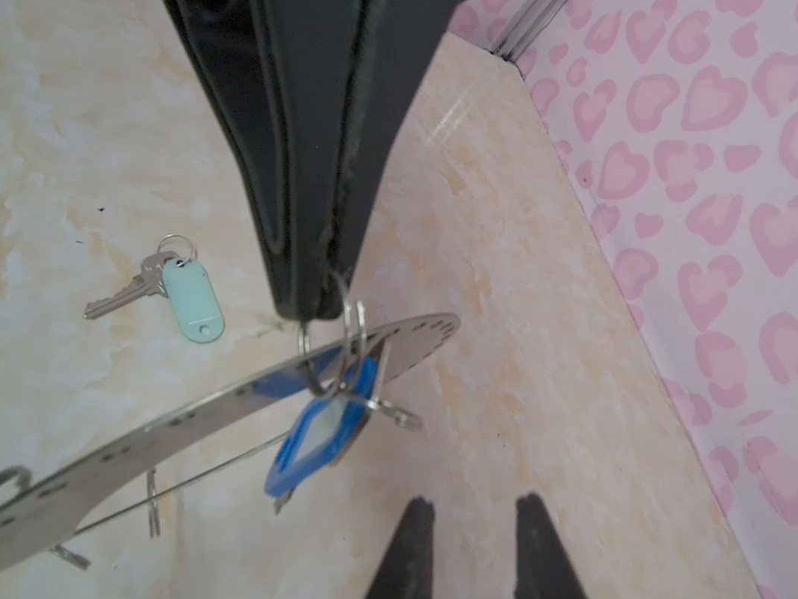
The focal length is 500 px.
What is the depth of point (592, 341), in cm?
50.5
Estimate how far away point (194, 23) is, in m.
0.108
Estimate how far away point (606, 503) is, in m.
0.397
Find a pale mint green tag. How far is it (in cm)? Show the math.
Location: (185, 277)
Endpoints: (178, 260), (208, 342)
Apparent size = √((208 - 178)² + (342 - 260)²) = 87 px
Actual size ≈ 4.7 cm
Depth = focal length · actual size / apparent size = 500 · 4.7 / 87 = 27.0 cm
